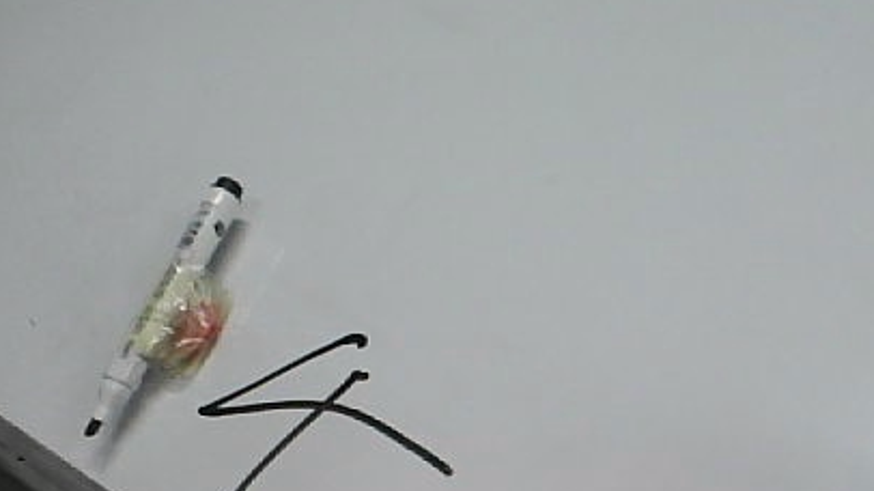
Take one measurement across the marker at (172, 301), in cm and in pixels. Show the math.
Real size ≈ 12.2 cm
Edge pixels: (104, 423), (238, 185)
Apparent size = √((238 - 104)² + (423 - 185)²) = 273 px
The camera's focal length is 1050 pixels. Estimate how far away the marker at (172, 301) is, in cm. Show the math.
Distance = focal length · real size / apparent size = 1050 · 12.2 / 273 = 46.9 cm
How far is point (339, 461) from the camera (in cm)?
41.2
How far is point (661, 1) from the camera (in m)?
0.459
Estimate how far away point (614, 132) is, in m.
0.437
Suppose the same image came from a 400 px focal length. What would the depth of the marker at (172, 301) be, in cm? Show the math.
Distance = focal length · real size / apparent size = 400 · 12.2 / 273 = 17.9 cm
